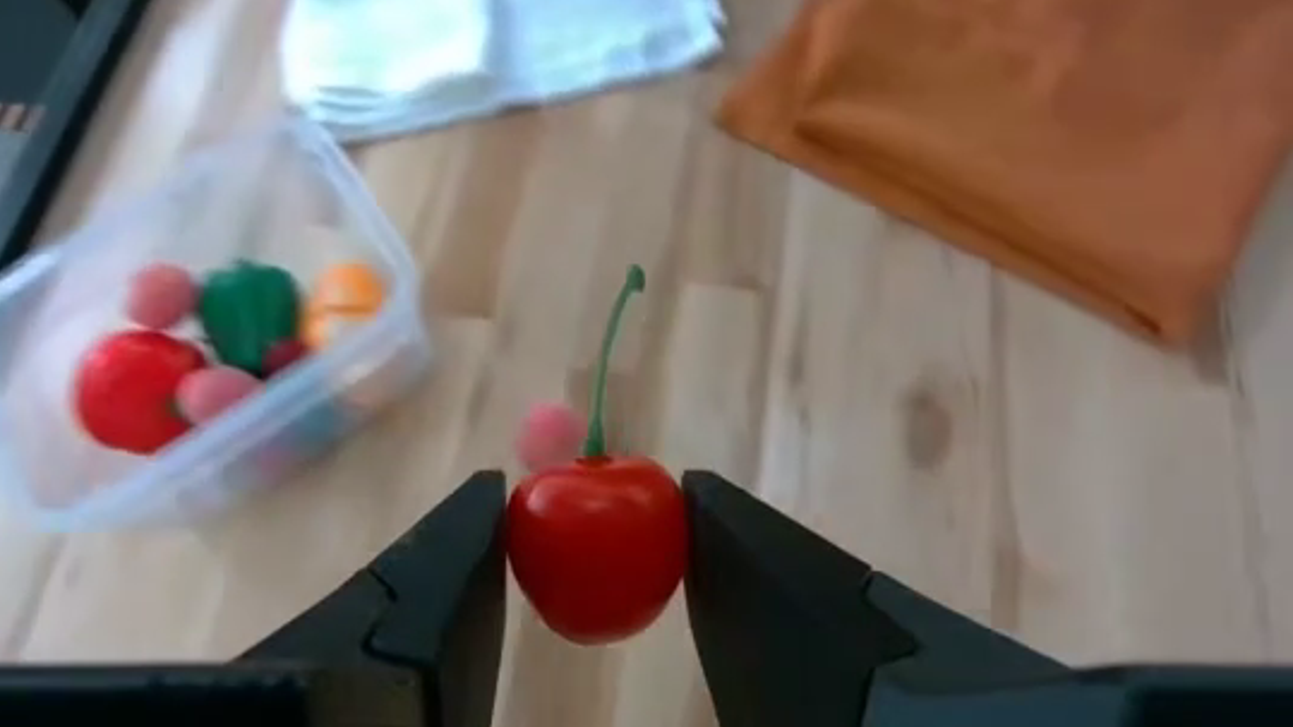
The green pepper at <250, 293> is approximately 1.7 in in width.
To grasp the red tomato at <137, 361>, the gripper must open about 1.7 in.
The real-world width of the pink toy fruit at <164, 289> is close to 1.1 in.
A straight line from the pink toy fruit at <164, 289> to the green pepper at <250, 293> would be 1.4 in long.
